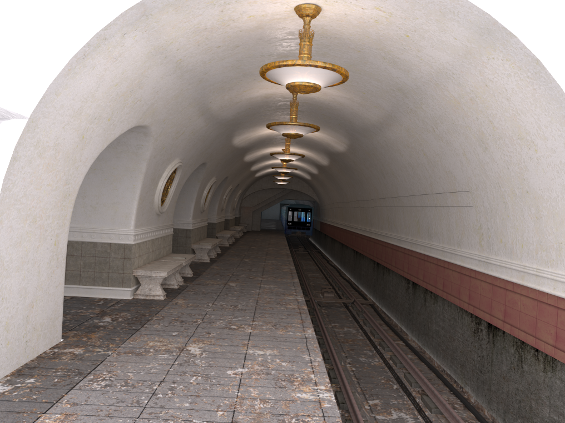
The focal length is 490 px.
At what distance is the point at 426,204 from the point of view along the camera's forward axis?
9.80 meters

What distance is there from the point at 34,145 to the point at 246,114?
6639 mm

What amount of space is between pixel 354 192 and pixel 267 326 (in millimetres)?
11214

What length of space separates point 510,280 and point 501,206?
3.22 feet

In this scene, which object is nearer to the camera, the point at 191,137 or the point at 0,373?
the point at 0,373

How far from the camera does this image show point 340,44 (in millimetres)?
6551

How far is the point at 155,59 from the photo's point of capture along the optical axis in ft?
18.5

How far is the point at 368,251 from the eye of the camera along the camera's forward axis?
16107 millimetres

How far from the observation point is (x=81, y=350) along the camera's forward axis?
5.63 meters

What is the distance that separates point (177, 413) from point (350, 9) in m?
4.44

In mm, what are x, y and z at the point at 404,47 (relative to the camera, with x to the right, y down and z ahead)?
(1468, -1977, 5931)

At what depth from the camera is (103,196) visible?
8638 mm

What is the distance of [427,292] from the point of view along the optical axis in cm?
1014

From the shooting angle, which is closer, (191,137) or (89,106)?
(89,106)

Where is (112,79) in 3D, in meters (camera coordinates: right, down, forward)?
(-1.81, -1.41, 5.25)

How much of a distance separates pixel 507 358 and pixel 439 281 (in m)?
2.67

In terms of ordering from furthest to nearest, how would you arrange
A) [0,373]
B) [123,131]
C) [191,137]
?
[191,137] → [123,131] → [0,373]

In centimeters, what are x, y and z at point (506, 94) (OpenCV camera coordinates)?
(237, -124, 522)

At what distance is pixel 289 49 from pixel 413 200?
16.5 ft

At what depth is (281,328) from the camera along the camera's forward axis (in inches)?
282

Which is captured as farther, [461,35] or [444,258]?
[444,258]

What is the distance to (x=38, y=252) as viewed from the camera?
17.2ft

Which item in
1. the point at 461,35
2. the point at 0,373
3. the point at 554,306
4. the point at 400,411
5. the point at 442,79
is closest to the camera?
the point at 0,373
